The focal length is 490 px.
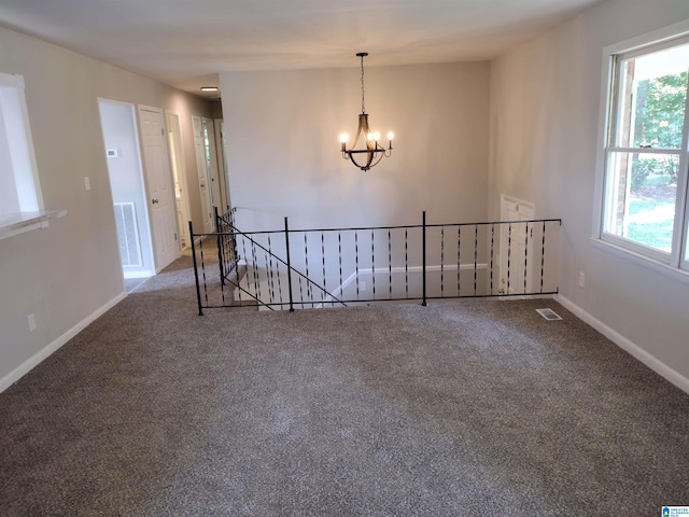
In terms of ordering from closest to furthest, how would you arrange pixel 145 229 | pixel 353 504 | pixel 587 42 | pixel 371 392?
pixel 353 504 < pixel 371 392 < pixel 587 42 < pixel 145 229

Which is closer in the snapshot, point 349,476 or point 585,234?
point 349,476

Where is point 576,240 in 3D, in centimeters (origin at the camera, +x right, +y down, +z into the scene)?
(204, -16, 426)

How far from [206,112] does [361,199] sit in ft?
15.1

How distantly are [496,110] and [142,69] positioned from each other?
4.33 metres

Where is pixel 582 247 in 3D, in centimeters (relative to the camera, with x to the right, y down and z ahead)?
(204, -10, 416)

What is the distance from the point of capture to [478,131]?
6.47m

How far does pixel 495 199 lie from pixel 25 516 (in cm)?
572

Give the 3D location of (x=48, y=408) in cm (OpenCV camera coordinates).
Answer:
(-189, 96, 310)

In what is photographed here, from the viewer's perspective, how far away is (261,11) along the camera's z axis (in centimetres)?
339

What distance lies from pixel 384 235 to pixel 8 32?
15.1ft

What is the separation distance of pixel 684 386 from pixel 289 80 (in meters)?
5.32

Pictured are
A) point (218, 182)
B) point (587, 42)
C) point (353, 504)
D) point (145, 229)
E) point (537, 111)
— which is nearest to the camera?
point (353, 504)

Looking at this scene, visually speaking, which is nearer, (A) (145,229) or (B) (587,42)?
(B) (587,42)

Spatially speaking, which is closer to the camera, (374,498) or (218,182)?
(374,498)

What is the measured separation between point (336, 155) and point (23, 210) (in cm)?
373

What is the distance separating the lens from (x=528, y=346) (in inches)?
147

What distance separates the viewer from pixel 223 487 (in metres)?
2.33

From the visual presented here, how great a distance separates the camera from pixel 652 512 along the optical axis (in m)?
2.07

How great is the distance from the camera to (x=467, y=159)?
6.54 metres

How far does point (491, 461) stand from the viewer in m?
2.43

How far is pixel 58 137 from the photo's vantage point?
4.24 meters

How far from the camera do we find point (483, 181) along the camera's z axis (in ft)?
21.7
